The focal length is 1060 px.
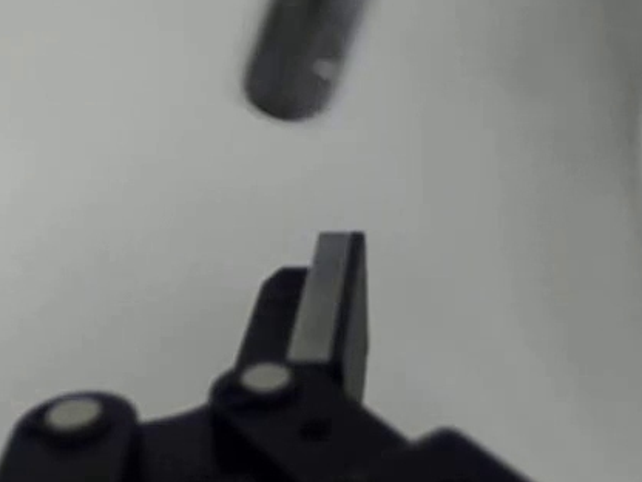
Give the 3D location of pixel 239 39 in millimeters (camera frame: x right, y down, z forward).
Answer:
(-14, -36, 187)

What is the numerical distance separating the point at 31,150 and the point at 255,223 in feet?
0.142

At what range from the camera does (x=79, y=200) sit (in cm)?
20.7

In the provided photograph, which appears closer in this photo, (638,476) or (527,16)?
(527,16)

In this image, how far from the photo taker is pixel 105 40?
19.1cm

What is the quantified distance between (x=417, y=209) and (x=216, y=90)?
1.70 inches

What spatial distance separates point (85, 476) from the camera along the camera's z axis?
0.339 feet

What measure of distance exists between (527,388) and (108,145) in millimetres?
96

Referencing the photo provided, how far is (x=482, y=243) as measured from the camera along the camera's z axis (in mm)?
201

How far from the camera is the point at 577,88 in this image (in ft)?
0.601

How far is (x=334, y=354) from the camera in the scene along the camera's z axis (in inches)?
4.87

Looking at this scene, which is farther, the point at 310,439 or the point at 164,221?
the point at 164,221

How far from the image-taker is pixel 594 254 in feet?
0.650

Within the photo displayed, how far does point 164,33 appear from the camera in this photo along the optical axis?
189 millimetres

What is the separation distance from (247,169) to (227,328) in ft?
0.116

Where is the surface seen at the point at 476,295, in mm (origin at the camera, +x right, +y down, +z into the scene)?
(31, 11, 208)

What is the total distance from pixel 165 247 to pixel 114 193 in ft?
0.047

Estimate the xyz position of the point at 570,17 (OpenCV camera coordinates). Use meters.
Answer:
(0.043, -0.039, 0.177)

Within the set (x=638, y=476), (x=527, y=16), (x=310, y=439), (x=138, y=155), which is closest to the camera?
(x=310, y=439)

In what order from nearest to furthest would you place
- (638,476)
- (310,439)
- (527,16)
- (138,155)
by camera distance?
1. (310,439)
2. (527,16)
3. (138,155)
4. (638,476)

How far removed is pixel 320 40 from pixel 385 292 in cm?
5.3

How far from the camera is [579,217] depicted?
195 mm
